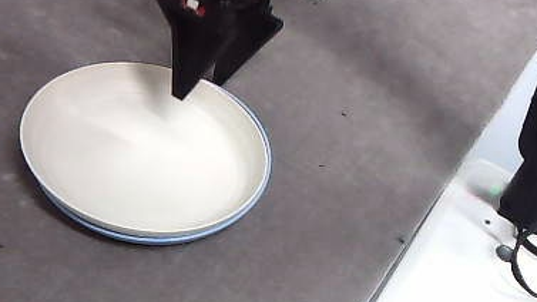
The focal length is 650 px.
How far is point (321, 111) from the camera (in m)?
0.67
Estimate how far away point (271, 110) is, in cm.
65.3
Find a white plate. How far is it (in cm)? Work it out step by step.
Position in the image: (143, 165)
Edges: (23, 153), (269, 153)
Apparent span = 269 - 23 = 246 px
Physical span: about 20.3 cm
Distance from the camera = focal length * physical span / apparent span = 650 * 20.3 / 246 = 53.6 cm
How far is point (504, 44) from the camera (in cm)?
81.0
